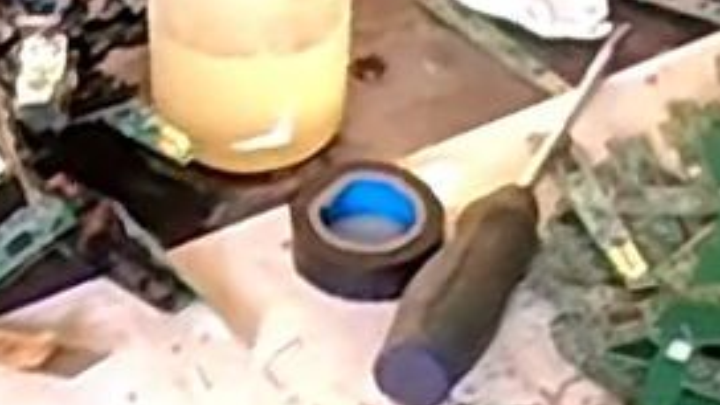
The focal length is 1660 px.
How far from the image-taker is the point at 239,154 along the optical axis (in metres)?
0.595

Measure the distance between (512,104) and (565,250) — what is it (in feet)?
0.313

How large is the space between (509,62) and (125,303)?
0.661 feet

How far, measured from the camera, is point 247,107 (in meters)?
0.583

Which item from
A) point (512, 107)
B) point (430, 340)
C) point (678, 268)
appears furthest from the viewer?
point (512, 107)

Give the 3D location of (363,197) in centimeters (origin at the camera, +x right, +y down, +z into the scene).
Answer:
(0.1, -0.2, 56.9)

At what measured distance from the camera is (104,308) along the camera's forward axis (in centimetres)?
53.7

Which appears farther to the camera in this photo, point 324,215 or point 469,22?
point 469,22

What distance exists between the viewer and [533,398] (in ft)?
1.702

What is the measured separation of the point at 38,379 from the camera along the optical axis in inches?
19.98

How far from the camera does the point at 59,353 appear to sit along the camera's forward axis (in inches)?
19.81

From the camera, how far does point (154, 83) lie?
23.47 inches

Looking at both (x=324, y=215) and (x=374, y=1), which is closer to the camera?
(x=324, y=215)

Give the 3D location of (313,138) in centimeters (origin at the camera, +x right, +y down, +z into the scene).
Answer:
(-1.7, -2.3, 60.1)

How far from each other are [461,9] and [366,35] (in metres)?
0.040

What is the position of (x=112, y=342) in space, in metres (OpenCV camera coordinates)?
(-0.079, 0.045, 0.524)

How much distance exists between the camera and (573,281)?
0.550 m

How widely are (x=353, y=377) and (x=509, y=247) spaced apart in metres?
0.067

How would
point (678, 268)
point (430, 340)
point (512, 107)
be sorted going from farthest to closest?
point (512, 107), point (678, 268), point (430, 340)

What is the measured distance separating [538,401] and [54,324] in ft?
0.509

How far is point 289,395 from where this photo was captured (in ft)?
1.684

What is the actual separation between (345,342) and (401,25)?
7.61 inches
